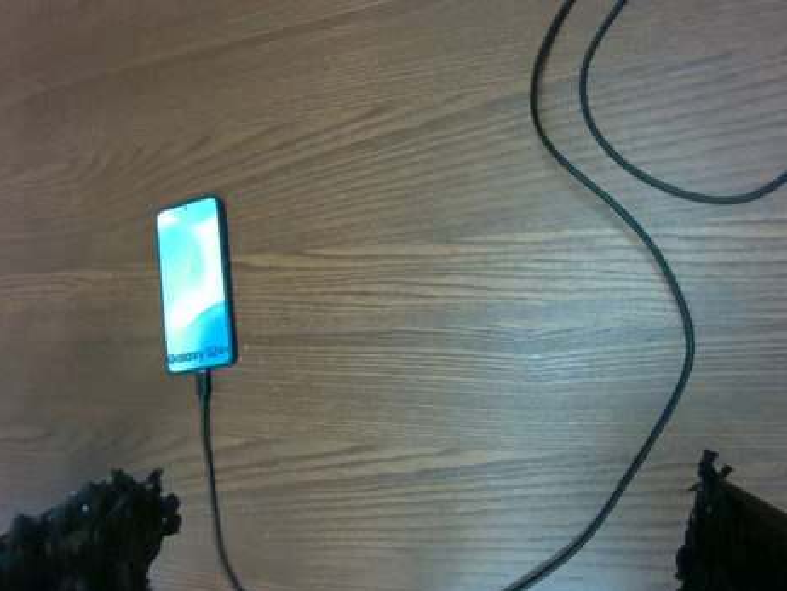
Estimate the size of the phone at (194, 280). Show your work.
Real size ≈ 15.6 cm
Edges: (188, 203), (202, 368)
Size in pixels = √((202 - 188)² + (368 - 203)²) = 166 px
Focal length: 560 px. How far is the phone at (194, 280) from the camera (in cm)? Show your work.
Depth = focal length · real size / size in pixels = 560 · 15.6 / 166 = 52.6 cm
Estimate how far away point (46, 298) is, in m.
0.584
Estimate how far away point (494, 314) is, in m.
0.425
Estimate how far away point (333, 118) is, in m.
0.487
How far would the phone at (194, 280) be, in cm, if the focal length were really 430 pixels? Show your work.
Depth = focal length · real size / size in pixels = 430 · 15.6 / 166 = 40.4 cm
